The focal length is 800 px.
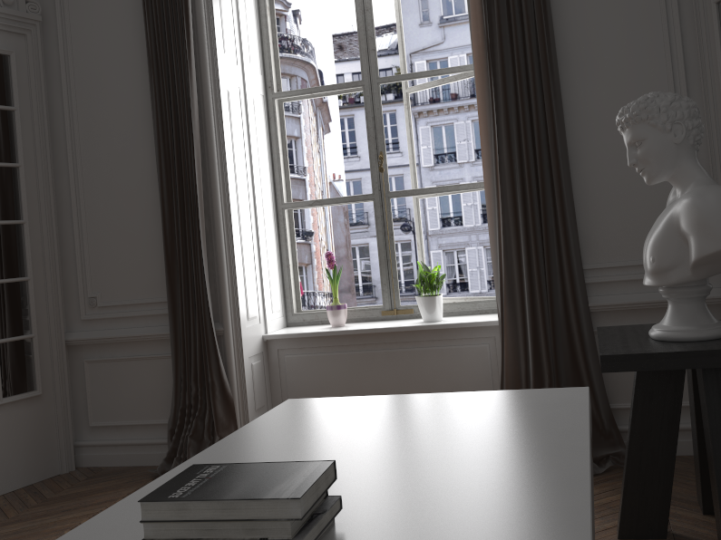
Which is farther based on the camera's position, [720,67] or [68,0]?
[68,0]

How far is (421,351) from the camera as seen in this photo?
4755mm

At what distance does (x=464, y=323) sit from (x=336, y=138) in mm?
3873

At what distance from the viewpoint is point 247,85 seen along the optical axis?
16.3 feet

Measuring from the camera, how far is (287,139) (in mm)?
8061

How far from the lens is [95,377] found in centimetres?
495

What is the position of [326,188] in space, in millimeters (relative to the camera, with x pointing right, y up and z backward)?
(-347, 829, -8052)

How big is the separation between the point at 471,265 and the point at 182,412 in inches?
154

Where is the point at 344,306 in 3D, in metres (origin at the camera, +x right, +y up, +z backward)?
(-0.10, -0.23, -5.01)

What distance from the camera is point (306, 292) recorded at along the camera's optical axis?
8.12 metres

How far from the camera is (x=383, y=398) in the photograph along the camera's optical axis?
238 cm

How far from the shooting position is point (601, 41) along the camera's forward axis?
404 cm

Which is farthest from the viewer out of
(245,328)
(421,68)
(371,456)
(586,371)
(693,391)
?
(421,68)

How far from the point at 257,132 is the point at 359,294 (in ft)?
10.7

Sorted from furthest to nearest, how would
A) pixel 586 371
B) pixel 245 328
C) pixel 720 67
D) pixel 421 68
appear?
pixel 421 68 > pixel 245 328 > pixel 586 371 > pixel 720 67

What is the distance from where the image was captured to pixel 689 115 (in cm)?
287

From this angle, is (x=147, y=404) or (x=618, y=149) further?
(x=147, y=404)

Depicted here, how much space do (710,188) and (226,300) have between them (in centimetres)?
279

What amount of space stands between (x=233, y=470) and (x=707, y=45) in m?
3.34

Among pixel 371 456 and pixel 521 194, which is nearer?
pixel 371 456

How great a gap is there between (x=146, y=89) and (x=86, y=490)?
7.56 feet

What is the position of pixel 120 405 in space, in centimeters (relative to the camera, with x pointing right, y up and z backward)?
(-144, -81, -491)

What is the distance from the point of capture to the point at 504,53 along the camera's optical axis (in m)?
4.03
